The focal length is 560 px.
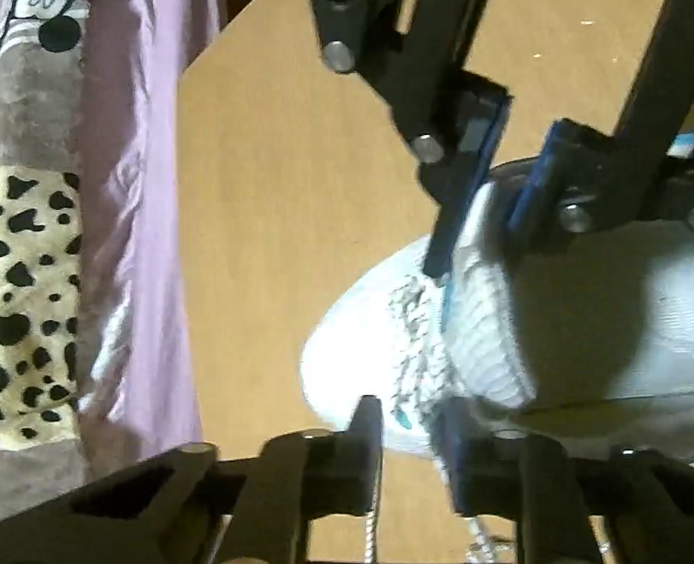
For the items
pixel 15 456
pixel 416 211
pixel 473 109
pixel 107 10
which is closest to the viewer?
pixel 473 109

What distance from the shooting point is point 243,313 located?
0.419 m

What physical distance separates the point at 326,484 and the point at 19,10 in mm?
742

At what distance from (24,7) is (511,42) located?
0.637 m

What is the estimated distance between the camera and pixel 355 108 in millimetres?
341

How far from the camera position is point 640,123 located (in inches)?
2.74

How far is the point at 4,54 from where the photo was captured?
21.60 inches

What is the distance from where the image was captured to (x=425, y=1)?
7.2 cm

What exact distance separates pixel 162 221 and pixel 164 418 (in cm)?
20.6

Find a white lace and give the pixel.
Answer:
(369, 539)

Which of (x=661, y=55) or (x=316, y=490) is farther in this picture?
(x=316, y=490)

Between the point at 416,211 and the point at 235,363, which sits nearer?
the point at 416,211

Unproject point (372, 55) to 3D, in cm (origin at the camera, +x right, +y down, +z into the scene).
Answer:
(0.3, -3.6, 8.3)

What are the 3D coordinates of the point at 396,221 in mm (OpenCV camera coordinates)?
(28, -34, 310)

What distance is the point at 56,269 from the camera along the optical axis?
508 millimetres

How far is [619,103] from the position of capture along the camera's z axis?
0.710 ft

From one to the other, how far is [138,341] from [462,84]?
508 millimetres

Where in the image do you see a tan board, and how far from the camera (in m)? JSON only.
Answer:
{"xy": [273, 176], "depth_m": 0.401}

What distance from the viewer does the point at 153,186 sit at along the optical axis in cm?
58.8
